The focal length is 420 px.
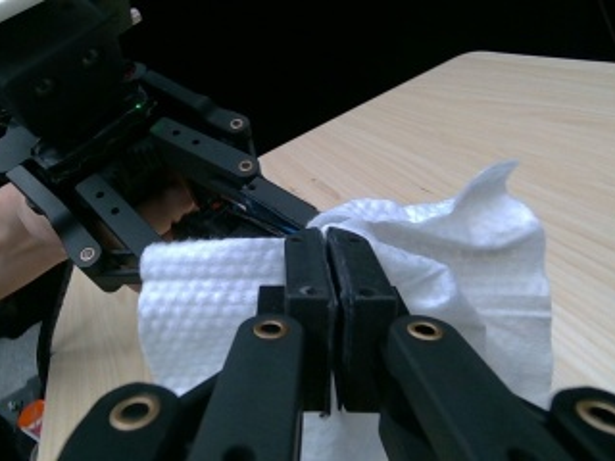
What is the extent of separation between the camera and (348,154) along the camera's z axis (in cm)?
45.8

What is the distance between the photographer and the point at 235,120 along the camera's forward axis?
0.164 metres

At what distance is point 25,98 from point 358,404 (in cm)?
13.2

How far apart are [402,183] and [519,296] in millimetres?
261

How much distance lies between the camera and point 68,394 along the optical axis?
0.964 feet

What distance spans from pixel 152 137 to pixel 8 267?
0.521 ft

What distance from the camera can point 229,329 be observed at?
0.102 metres

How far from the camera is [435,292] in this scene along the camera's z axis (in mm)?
114

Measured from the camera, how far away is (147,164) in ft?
0.546

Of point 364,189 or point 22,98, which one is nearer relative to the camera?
point 22,98

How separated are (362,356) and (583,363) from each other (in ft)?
0.612

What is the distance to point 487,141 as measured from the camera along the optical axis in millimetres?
394

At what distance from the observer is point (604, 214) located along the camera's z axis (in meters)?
0.282

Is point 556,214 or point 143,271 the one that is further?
point 556,214

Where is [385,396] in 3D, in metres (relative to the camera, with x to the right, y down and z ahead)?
(0.013, 0.029, 0.073)

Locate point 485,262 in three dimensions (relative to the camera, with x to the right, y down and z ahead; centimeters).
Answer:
(5.4, 1.0, 13.1)

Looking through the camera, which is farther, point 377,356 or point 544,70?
point 544,70
